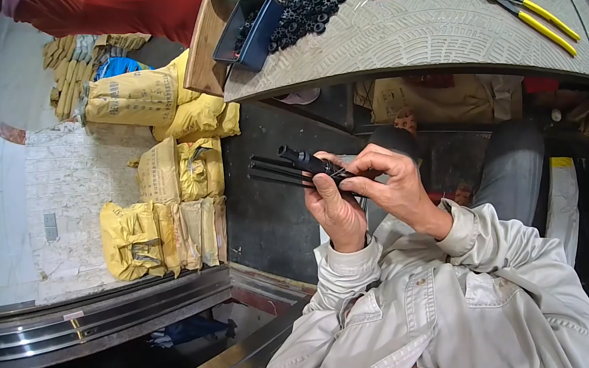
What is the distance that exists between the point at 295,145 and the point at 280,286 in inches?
32.00

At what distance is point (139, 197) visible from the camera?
150.0 centimetres

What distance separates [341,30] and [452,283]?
0.403m

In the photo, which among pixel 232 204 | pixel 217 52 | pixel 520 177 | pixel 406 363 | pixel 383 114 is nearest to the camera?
pixel 406 363

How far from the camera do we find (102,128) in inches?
48.08

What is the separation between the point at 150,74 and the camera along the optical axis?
1.273 m

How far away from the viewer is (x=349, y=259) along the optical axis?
1.022 ft

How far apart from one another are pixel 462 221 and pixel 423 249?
6.34 inches

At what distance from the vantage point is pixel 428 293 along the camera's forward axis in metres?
0.221

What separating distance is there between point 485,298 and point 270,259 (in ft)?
4.244

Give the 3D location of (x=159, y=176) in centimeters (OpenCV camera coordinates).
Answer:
(-79.5, -4.8, 131.2)

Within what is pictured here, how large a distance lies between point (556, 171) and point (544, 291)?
0.829 meters

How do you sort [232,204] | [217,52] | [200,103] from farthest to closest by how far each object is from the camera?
[232,204] → [200,103] → [217,52]

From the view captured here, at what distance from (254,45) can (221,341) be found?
234.3 centimetres

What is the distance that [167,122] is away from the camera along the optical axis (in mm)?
1431

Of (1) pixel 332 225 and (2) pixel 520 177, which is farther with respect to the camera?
(2) pixel 520 177

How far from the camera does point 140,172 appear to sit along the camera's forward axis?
142.7cm

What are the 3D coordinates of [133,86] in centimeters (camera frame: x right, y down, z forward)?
(-97.8, -57.8, 118.6)

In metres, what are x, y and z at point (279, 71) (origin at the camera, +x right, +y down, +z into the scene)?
(-0.031, -0.200, 0.417)

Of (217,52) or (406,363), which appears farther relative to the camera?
(217,52)

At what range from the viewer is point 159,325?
3.647 ft

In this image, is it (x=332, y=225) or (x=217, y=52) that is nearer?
(x=332, y=225)

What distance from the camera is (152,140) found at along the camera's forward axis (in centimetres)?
156.1
